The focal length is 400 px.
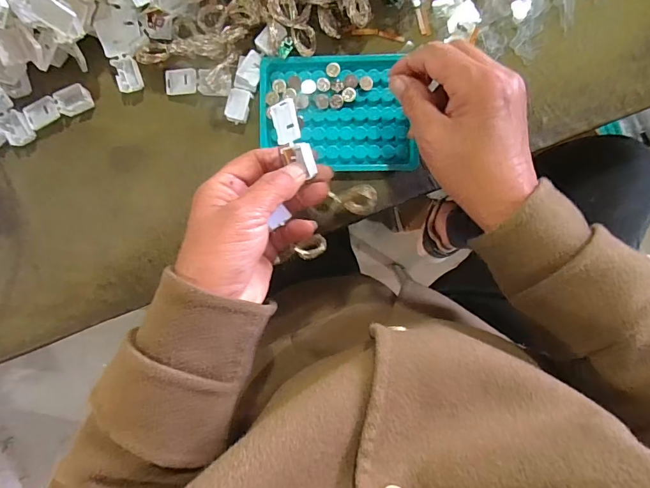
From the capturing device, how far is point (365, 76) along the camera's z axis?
1.064 ft

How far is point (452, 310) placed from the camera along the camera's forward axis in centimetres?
37.6

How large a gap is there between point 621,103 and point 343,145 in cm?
22.7

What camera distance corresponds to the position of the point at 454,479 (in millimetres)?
181

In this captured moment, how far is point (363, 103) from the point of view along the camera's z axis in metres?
0.33

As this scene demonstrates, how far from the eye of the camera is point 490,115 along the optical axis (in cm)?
23.7

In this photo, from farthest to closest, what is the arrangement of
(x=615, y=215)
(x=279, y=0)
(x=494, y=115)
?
(x=615, y=215) > (x=279, y=0) > (x=494, y=115)

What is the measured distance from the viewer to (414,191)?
33.7 centimetres

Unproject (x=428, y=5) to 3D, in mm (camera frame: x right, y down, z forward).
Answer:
(85, -196, 327)

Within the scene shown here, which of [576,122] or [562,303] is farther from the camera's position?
[576,122]

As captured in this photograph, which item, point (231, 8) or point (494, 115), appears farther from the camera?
point (231, 8)

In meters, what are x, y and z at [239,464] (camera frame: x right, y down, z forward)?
(-0.038, 0.097, 0.176)

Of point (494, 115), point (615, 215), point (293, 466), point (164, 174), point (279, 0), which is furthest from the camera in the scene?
point (615, 215)

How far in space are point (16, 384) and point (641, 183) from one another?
1374 millimetres

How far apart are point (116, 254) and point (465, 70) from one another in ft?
1.00

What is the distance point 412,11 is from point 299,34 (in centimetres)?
9.5

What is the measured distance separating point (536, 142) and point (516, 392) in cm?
20.8

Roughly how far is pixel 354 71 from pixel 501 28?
124 millimetres

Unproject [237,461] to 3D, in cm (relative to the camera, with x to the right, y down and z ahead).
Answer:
(-3.9, 9.6, 17.7)

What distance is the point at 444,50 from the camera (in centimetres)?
25.1

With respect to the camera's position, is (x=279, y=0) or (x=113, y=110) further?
(x=113, y=110)

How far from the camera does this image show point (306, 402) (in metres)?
0.20

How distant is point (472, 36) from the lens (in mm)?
325
